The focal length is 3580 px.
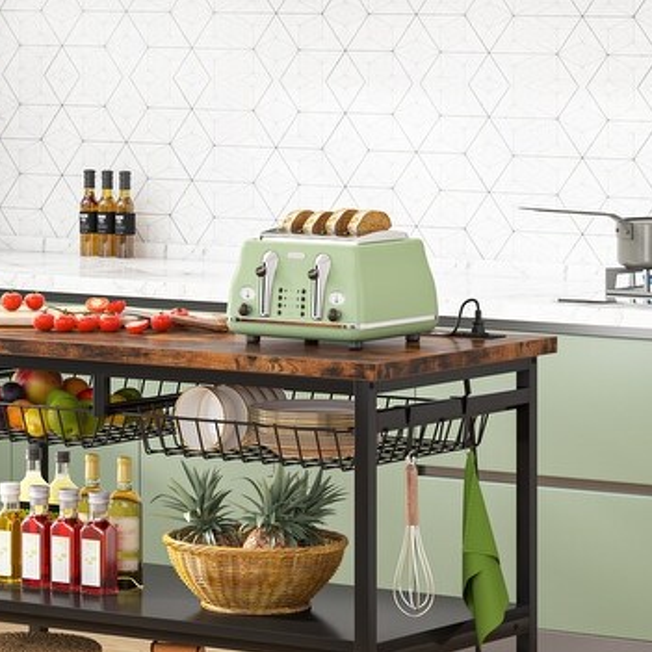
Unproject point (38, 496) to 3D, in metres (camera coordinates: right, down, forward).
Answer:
(-0.53, 0.31, 6.52)

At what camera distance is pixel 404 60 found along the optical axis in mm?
9491

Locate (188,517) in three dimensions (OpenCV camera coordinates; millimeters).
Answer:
(-241, 336, 6274)

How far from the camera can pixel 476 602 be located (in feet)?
20.1

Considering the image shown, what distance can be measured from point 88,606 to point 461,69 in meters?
3.34

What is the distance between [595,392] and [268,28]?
1.95 metres

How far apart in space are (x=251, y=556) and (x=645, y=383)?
2220 mm

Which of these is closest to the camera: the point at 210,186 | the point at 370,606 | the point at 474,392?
the point at 370,606

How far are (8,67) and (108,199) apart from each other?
0.65m

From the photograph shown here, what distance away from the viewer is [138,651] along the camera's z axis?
8997mm

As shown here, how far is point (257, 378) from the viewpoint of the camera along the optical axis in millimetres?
5980

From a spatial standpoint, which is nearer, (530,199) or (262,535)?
(262,535)

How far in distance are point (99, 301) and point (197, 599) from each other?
0.60m

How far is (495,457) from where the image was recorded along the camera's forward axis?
849 centimetres

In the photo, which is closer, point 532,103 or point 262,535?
point 262,535

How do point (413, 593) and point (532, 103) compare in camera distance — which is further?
point (532, 103)

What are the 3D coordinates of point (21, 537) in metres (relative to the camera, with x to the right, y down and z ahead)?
(-0.56, 0.39, 6.58)

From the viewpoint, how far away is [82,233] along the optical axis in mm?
10057

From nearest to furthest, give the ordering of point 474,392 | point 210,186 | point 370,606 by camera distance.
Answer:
1. point 370,606
2. point 474,392
3. point 210,186

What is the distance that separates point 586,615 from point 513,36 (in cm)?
166

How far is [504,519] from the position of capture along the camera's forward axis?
846 cm

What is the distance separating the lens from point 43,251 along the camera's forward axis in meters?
10.4

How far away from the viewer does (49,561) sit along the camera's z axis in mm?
6551
